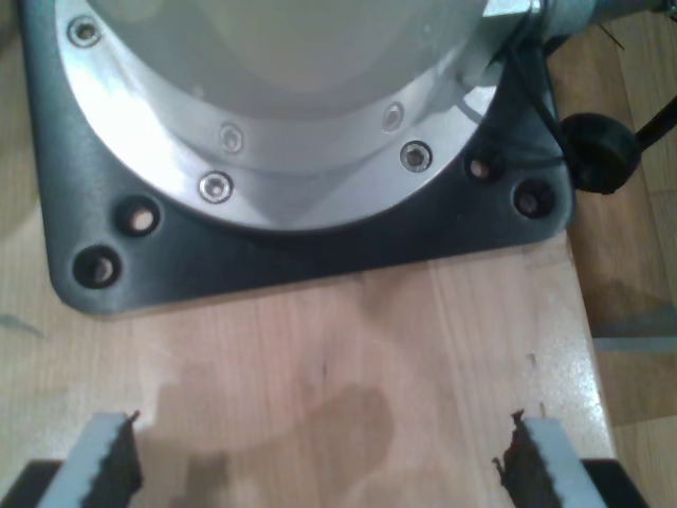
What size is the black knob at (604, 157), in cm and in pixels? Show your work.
True size: about 2.5 cm
Edge pixels: (595, 113), (612, 193)
Size in the image = sqrt((612 - 595)^2 + (193 - 113)^2) = 82 px
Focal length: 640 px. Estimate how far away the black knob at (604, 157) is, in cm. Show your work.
Distance from the camera = focal length * true size / size in the image = 640 * 2.5 / 82 = 19.5 cm
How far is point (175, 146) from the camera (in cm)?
16.0
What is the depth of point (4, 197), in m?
0.180
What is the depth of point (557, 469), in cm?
10.6
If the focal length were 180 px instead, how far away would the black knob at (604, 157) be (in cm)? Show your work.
Distance from the camera = focal length * true size / size in the image = 180 * 2.5 / 82 = 5.5 cm
